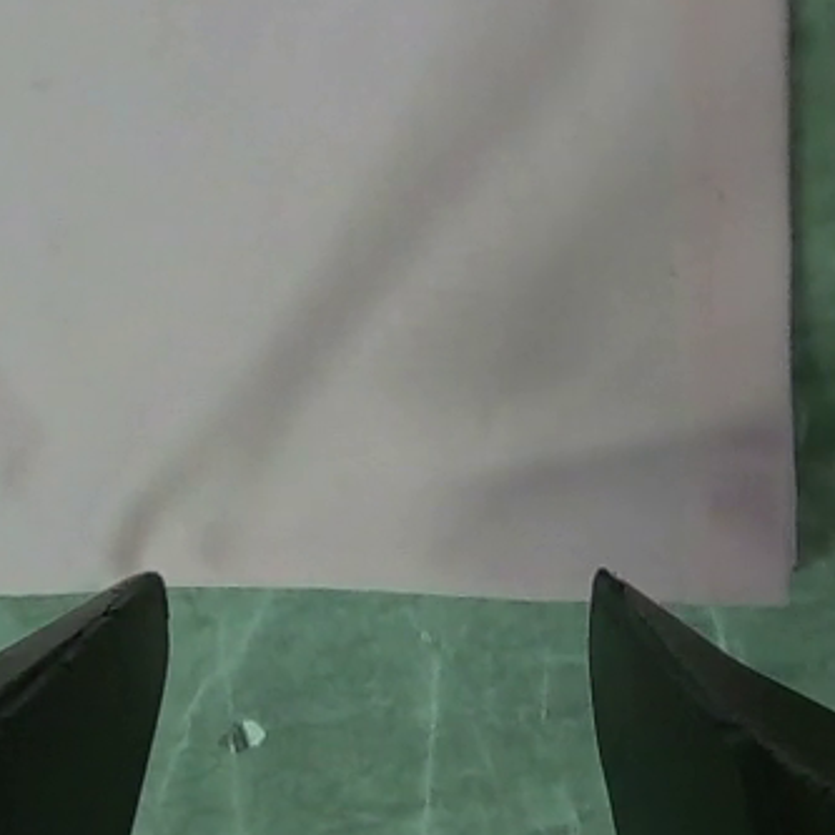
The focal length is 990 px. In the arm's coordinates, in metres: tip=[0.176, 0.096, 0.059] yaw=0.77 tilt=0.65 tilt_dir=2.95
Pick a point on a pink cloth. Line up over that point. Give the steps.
Pink cloth: at (73, 236)
Spot straight below the gripper: (489, 491)
Gap right in the image ≈ -0.094 m
Gap up in the image ≈ 0.045 m
Image right, in the arm's axes = (cos(yaw), sin(yaw)) = (cos(0.77), sin(0.77)) = (0.718, 0.696)
Image up, in the arm's axes = (-sin(yaw), cos(yaw)) = (-0.696, 0.718)
Move = gap right × image right + gap up × image up = -0.094 × (0.718, 0.696) + 0.045 × (-0.696, 0.718) = (-0.099, -0.033) m
Goal = tip + move = (0.176, 0.096) + (-0.099, -0.033) = (0.077, 0.063) m
Distance to move = √((-0.099)² + (-0.033)²) = 0.104 m
Already lined up (within 0.02 m)? 0.104 ≥ 0.02, so no
